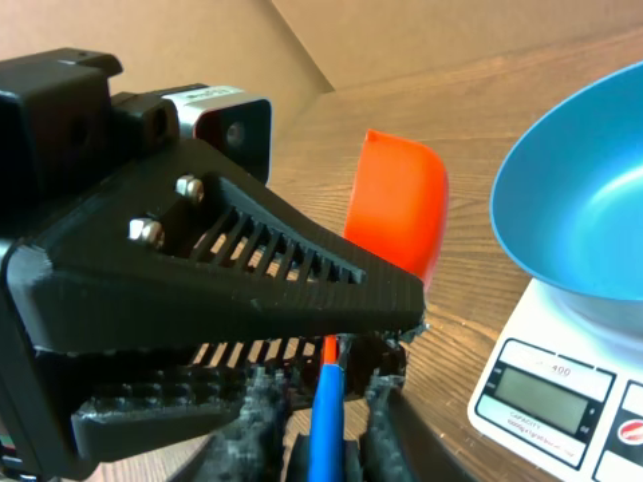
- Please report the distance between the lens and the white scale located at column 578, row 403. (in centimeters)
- I'd say 23.9 centimeters.
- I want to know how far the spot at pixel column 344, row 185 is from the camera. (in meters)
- Roughly 0.632 meters.
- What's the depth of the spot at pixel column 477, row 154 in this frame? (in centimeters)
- Looks like 47.7 centimeters.
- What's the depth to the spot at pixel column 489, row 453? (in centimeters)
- 27.2 centimeters.
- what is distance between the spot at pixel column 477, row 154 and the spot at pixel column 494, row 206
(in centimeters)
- Just about 24.0 centimeters.
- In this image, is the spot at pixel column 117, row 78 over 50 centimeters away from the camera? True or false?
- true
